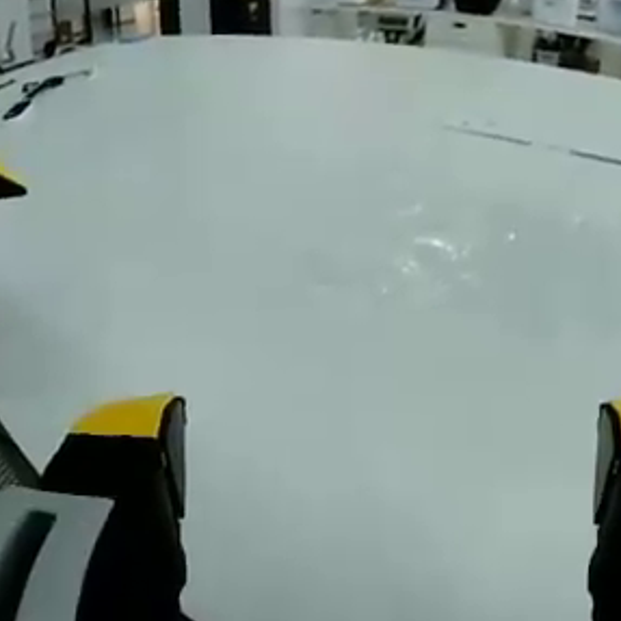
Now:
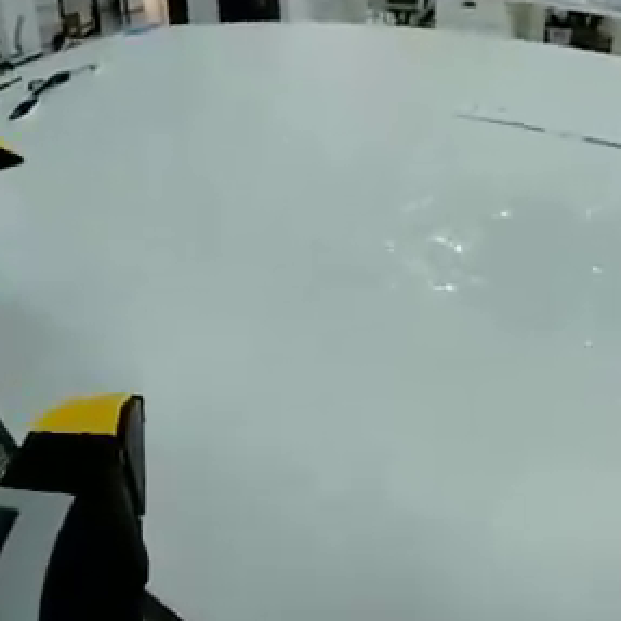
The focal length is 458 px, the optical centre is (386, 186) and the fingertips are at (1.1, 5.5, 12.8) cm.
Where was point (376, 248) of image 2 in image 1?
[366, 257]
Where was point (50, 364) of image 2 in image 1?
[51, 364]
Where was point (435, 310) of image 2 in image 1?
[426, 315]
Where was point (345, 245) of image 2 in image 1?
[338, 253]
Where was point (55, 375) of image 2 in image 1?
[56, 374]
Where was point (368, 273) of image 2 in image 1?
[361, 280]
